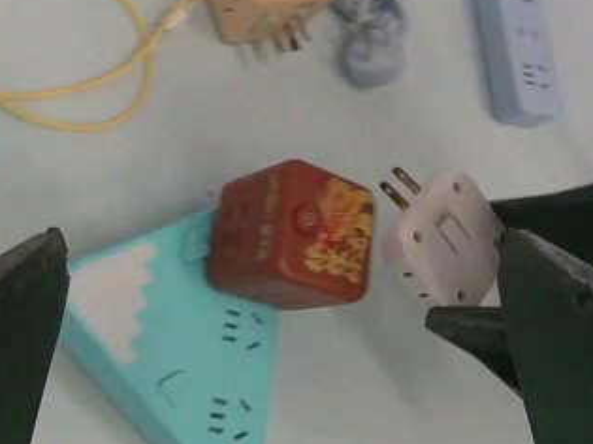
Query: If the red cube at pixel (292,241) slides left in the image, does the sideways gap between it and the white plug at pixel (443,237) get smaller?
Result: No.
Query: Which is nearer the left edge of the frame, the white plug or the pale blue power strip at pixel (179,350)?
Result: The pale blue power strip.
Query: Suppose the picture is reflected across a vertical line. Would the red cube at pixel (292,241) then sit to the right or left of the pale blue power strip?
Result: Left.
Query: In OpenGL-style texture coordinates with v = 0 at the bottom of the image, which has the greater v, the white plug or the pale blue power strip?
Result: The white plug.
